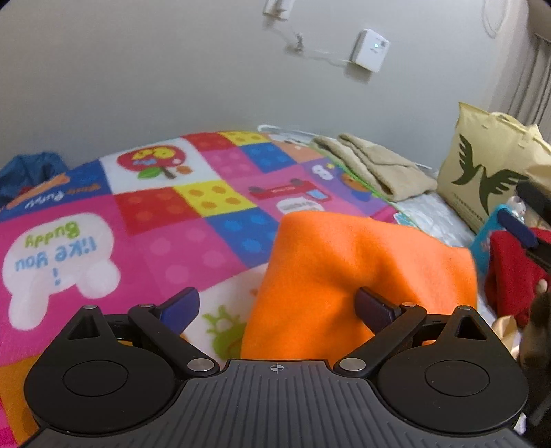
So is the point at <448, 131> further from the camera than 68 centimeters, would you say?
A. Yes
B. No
A

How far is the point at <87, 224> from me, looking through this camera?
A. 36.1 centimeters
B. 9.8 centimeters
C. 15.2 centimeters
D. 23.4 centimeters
D

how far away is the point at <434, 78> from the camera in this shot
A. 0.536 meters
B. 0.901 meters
B

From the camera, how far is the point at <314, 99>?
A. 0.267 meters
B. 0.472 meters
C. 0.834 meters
C

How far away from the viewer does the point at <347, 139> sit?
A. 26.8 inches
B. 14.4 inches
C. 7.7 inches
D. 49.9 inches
A

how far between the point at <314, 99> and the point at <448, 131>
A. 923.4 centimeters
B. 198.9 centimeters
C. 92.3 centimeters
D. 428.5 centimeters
C

